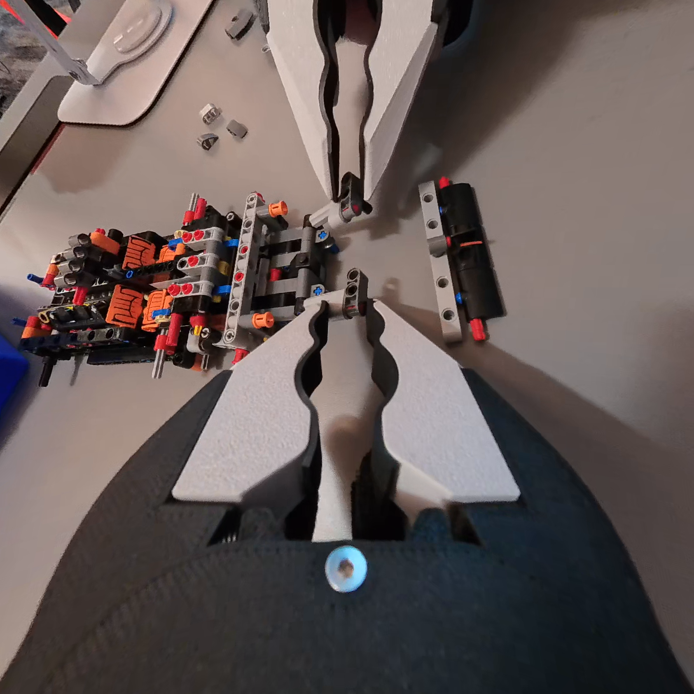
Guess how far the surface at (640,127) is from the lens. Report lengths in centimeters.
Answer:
It's 14.5 centimeters away.
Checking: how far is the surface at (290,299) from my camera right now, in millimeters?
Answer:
Somewhere near 176 millimeters.
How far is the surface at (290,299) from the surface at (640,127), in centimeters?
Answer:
It's about 18.0 centimeters.
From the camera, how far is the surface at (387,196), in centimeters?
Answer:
18.4 centimeters or so.
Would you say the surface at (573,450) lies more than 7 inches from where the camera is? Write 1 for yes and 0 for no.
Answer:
0
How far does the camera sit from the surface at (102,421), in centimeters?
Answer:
Roughly 21.6 centimeters from the viewpoint.
